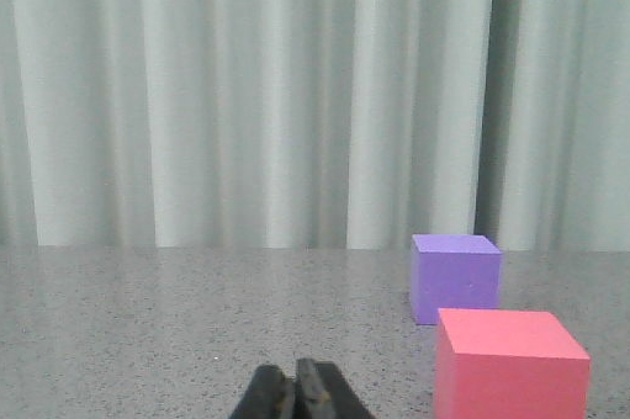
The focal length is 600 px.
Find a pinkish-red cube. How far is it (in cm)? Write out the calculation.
Pixel: (512, 370)
Edges: (436, 386), (585, 394)
Size in pixels = sqrt((585 - 436)^2 + (394 - 386)^2) = 149 px
Physical size ≈ 7.3 cm
Depth = focal length * physical size / size in pixels = 600 * 7.3 / 149 = 29.4 cm
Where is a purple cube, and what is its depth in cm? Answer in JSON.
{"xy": [455, 268], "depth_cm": 46.7}
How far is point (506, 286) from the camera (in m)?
0.577
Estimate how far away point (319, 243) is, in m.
0.759
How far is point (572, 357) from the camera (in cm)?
27.5
